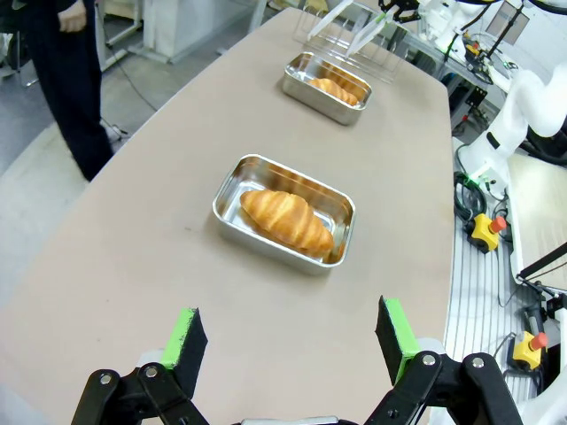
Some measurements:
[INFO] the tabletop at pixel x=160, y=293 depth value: 376 mm
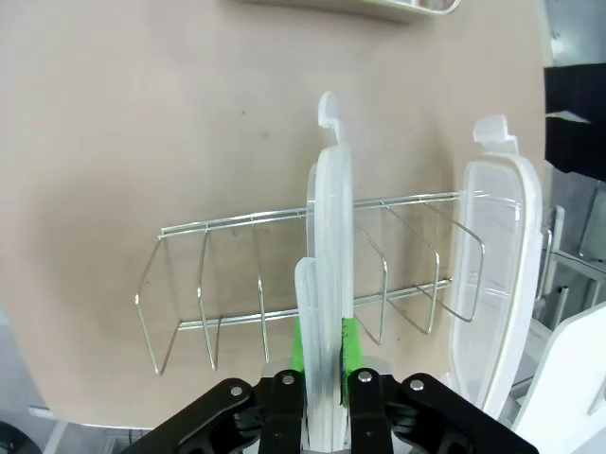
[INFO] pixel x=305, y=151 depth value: 265 mm
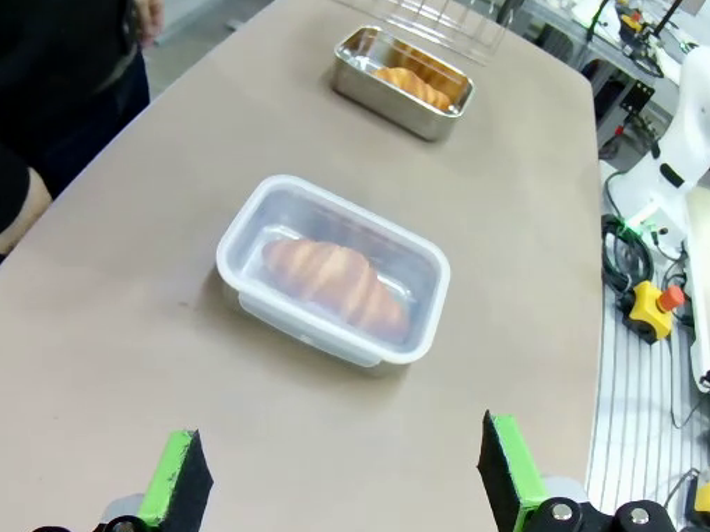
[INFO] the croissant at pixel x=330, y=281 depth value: 440 mm
